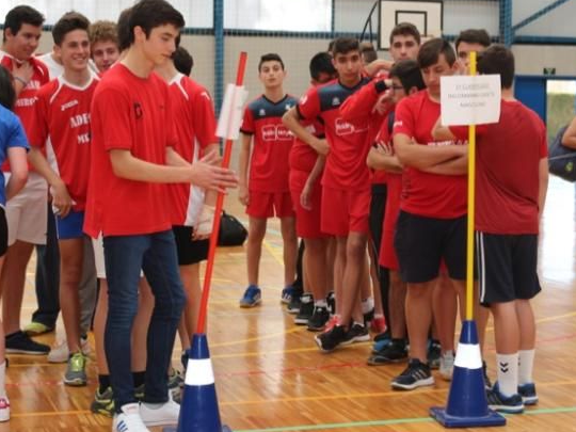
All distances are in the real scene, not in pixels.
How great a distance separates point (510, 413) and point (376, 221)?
5.08 ft

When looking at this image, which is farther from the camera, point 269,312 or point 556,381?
point 269,312

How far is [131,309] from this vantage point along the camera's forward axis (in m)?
4.87

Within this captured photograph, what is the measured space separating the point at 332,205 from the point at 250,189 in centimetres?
150

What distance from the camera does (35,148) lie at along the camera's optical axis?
19.3ft

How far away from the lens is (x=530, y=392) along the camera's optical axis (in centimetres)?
565

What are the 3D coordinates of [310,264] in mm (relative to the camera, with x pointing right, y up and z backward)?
(150, -312, -7506)

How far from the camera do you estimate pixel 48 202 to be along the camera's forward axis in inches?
263

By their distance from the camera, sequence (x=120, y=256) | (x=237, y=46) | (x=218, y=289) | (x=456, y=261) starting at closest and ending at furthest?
(x=120, y=256), (x=456, y=261), (x=218, y=289), (x=237, y=46)

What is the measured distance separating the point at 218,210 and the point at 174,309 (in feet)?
1.83

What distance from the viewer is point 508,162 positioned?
5.35 meters

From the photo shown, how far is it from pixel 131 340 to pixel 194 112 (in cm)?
107

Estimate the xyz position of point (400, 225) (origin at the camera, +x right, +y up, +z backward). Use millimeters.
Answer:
(574, -49, -5863)

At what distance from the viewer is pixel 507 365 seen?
5433 mm

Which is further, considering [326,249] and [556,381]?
[326,249]

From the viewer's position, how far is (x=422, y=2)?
21.0 metres

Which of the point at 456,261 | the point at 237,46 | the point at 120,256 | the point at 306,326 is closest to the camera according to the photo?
the point at 120,256

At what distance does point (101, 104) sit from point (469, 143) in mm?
1628

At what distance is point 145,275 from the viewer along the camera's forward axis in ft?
16.4

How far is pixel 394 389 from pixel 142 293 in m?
1.49

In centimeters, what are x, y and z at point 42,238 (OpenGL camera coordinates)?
(-141, -13, -664)

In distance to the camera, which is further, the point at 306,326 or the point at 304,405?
the point at 306,326

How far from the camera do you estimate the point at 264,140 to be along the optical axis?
816cm
